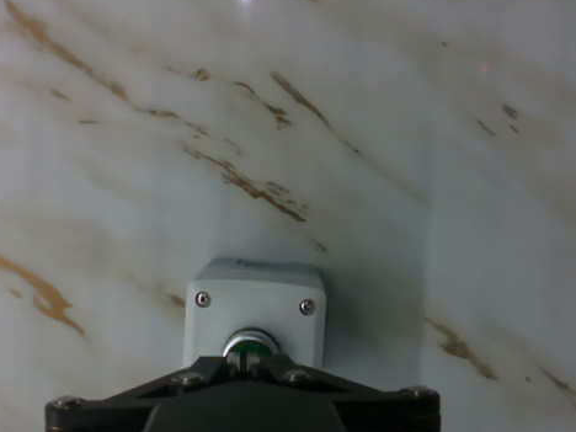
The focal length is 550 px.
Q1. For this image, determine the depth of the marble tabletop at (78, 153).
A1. 33.3 cm

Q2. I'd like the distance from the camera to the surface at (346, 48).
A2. 32.8 cm

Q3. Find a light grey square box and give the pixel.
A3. (252, 294)

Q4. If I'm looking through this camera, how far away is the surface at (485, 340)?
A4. 34.0 cm

